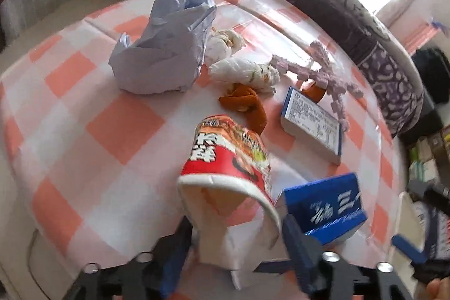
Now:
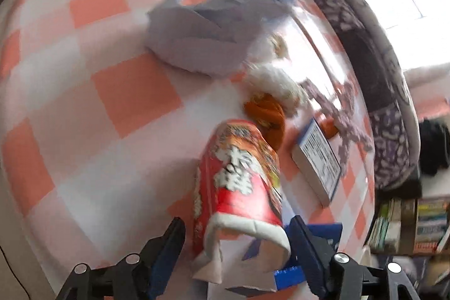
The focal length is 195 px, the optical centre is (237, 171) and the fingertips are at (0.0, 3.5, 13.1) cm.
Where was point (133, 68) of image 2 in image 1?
[116, 109]
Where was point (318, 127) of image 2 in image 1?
[300, 93]
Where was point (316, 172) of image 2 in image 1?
[311, 133]
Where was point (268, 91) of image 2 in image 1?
[235, 81]
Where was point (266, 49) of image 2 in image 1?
[219, 47]
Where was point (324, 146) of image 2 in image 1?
[313, 108]
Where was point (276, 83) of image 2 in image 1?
[239, 71]
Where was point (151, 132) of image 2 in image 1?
[147, 152]
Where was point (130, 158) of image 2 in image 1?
[136, 178]
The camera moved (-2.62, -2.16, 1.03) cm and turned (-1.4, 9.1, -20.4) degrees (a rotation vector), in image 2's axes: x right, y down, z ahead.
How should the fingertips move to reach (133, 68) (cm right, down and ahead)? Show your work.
Same point in image 1: (116, 109)
Lens distortion: large, but it mostly cancels out here
With the camera's turn undone = (116, 109) rotated by (1.4, -9.1, 20.4) degrees = (103, 47)
Shift in x = 103 - 133 = -30 px
Pixels from centre = 103 - 237 = -134 px
Depth = (focal length * move right - pixels from centre * move ahead) / shift = (195 * (-2.62) - (-134) * 1.03) / (-30) = (-510.9 - (-138.02)) / (-30) = -372.88 / (-30) = 12.4 cm
Right of the camera ~ -8.4 cm
Down from the camera ~ -8.3 cm
Offset = (right, down, depth) - fingertips = (-8.4, -8.3, 12.4) - (0.0, 3.5, 13.1) = (-8.4, -11.8, -0.7) cm
Would the fingertips close on that exact spot? no
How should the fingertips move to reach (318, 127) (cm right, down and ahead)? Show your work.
Same point in image 1: (300, 93)
Lens distortion: large, but it mostly cancels out here
With the camera's turn undone = (300, 93) rotated by (1.4, -9.1, 20.4) degrees = (291, 112)
Shift in x = 291 - 318 = -27 px
Pixels from centre = 291 - 237 = 54 px
Depth = (focal length * move right - pixels from centre * move ahead) / shift = (195 * (-2.62) - 54 * 1.03) / (-27) = (-510.9 - 55.62) / (-27) = -566.52 / (-27) = 21.0 cm
Right of the camera ~ 9.5 cm
Down from the camera ~ -5.2 cm
Offset = (right, down, depth) - fingertips = (9.5, -5.2, 21.0) - (0.0, 3.5, 13.1) = (9.5, -8.7, 7.9) cm
Would the fingertips close on that exact spot? no
